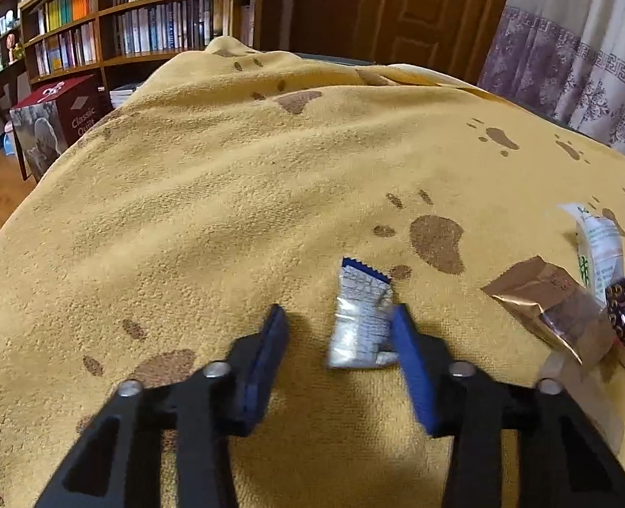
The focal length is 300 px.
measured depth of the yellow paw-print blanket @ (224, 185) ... 16.5cm
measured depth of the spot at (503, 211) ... 19.1cm
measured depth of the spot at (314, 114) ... 21.7cm
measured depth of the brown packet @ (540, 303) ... 12.2cm
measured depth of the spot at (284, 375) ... 11.2cm
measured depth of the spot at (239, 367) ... 8.2cm
